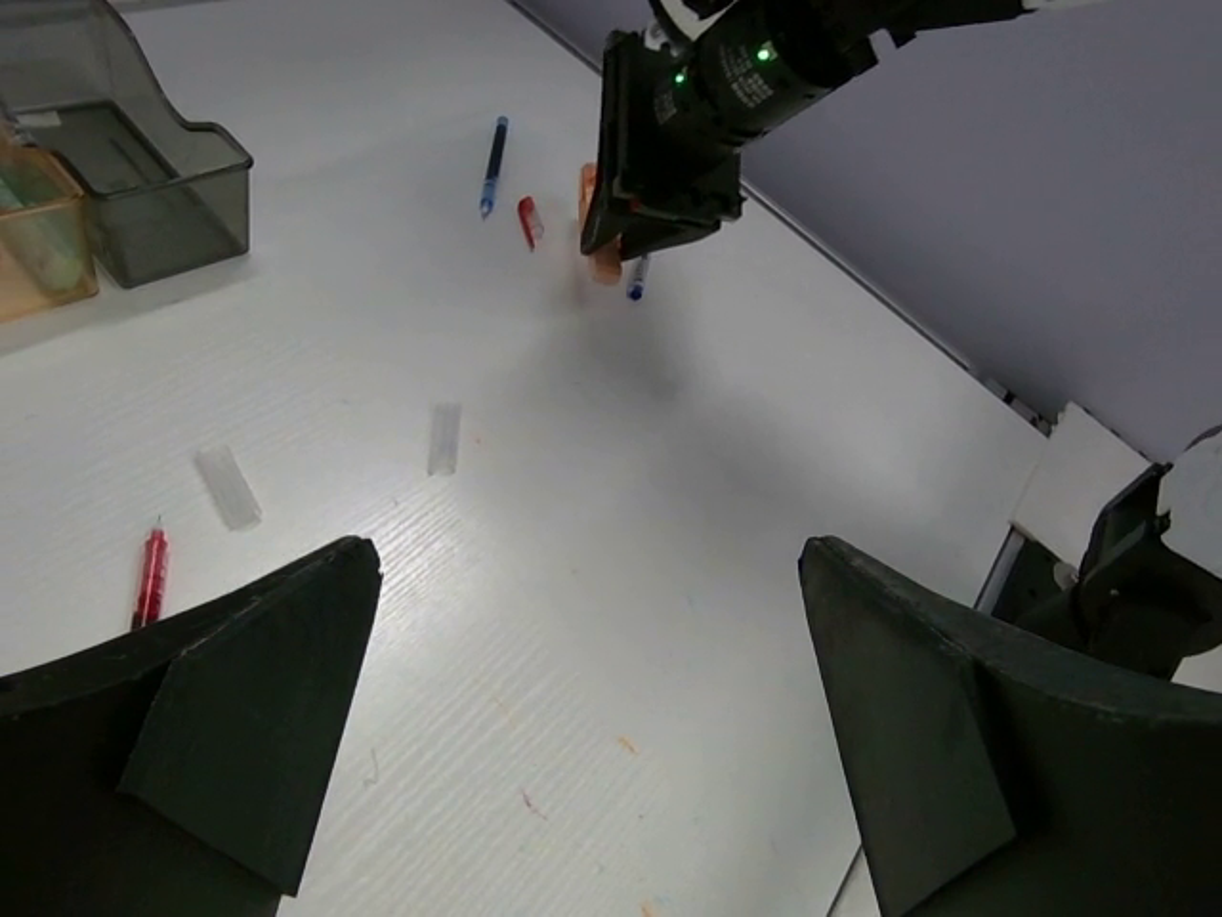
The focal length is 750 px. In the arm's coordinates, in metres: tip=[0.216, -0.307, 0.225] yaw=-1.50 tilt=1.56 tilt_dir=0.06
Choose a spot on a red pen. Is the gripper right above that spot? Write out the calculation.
Red pen: at (149, 597)
Going straight down, the gripper lands at: (435, 812)
Gap right in the picture: about -0.130 m
Gap up in the picture: about 0.070 m
Picture right, in the arm's axes = (cos(yaw), sin(yaw)) = (cos(-1.50), sin(-1.50)) = (0.071, -0.997)
Picture up, in the arm's axes = (-sin(yaw), cos(yaw)) = (0.997, 0.071)
Move = gap right * picture right + gap up * picture up = -0.130 * (0.071, -0.997) + 0.070 * (0.997, 0.071) = (0.061, 0.135) m
Goal = tip + move = (0.216, -0.307) + (0.061, 0.135) = (0.277, -0.172) m
Length of the move = sqrt(0.061^2 + 0.135^2) = 0.148 m
Lined up (within 0.02 m)? 0.148 >= 0.02, so no
